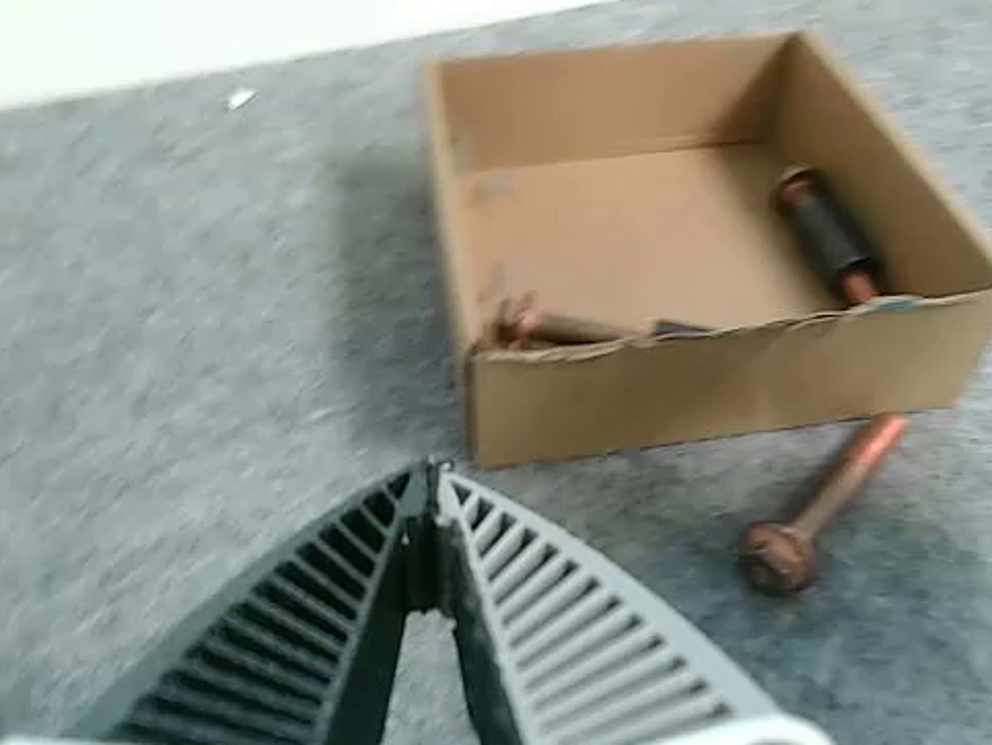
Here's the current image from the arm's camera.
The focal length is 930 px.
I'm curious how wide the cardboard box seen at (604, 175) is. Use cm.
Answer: The real width of the cardboard box seen at (604, 175) is roughly 15.4 cm.
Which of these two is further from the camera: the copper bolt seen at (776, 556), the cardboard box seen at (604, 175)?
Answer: Between the cardboard box seen at (604, 175) and the copper bolt seen at (776, 556), the one that lies farther from the camera is the cardboard box.
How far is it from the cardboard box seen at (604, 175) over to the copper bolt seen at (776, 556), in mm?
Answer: Straight-line distance, the cardboard box seen at (604, 175) to the copper bolt seen at (776, 556): 189 mm.
